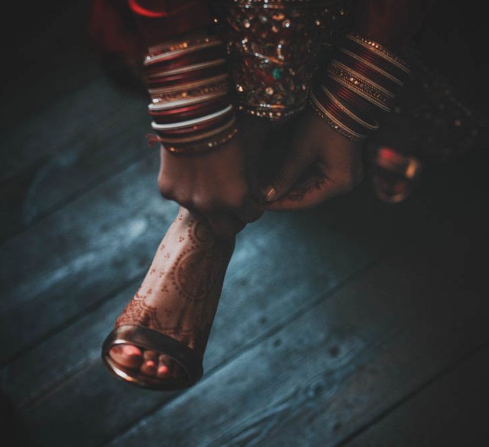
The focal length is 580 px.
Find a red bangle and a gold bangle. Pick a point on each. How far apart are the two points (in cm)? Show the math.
Red bangle: at (188, 111), depth ≈ 49.4 cm
Gold bangle: at (180, 49), depth ≈ 48.4 cm
Offset in the image plane ≈ 5.0 cm
Depth offset = 49.4 - 48.4 = 1.0 cm
Total distance = √(offset in the image plane² + depth offset²) = √(5.0² + 1.0²) = 5.1 cm
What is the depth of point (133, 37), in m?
0.566
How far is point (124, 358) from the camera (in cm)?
59.2
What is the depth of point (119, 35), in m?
0.556
